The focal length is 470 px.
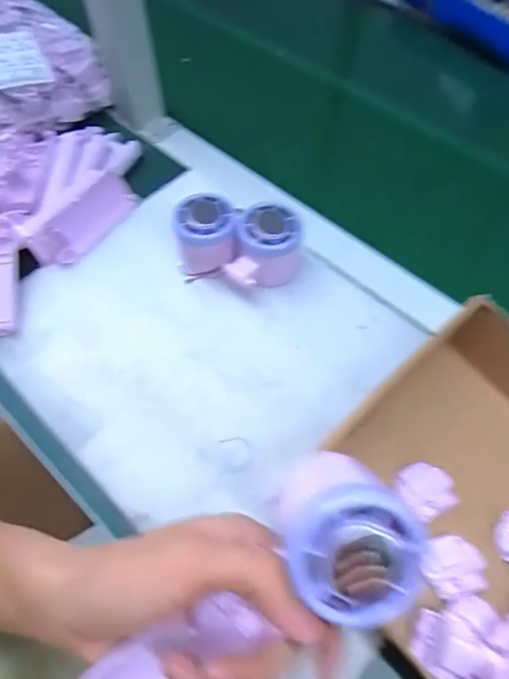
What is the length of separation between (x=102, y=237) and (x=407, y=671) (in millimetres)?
422

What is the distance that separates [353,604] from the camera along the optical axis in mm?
186

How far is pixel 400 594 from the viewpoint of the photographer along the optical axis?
188mm

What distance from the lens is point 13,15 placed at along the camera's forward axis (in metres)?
0.500

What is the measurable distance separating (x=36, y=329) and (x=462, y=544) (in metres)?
0.376

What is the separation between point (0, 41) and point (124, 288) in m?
0.284

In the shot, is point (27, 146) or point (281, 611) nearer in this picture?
point (281, 611)

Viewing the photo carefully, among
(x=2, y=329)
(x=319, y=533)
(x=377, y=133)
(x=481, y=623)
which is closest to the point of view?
(x=319, y=533)

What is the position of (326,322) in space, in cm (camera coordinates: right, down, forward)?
(6.4, -1.5, 41.2)

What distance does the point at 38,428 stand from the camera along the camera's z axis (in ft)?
1.207

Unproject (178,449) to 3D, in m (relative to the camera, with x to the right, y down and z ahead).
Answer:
(-0.058, 0.084, 0.355)

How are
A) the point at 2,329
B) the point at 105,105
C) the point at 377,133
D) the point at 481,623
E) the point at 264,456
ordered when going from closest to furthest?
the point at 481,623, the point at 264,456, the point at 2,329, the point at 105,105, the point at 377,133

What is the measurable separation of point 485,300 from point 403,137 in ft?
2.141

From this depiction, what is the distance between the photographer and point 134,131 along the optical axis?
524mm

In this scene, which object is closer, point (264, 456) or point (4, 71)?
point (264, 456)

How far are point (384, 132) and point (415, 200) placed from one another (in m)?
0.192

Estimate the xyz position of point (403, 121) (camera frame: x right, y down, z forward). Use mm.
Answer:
(265, -388, 833)

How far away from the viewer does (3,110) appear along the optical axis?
47.6cm

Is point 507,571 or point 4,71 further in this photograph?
point 4,71

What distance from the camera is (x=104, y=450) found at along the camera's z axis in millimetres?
360

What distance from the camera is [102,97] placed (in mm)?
529

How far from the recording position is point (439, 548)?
31.4 cm

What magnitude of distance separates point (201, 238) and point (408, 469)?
9.48 inches
